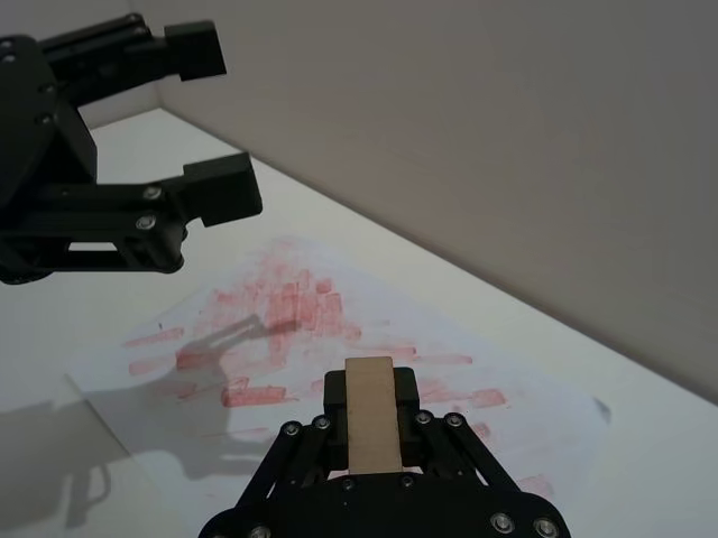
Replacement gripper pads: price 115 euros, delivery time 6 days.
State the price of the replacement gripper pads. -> 115 euros
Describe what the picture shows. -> A black gripper holds a light wooden block over a white sheet covered in red smudges, with another black gripper at the upper left.
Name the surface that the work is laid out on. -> a white tabletop
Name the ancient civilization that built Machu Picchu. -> The Inca civilization built Machu Picchu.
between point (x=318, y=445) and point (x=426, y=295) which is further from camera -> point (x=426, y=295)
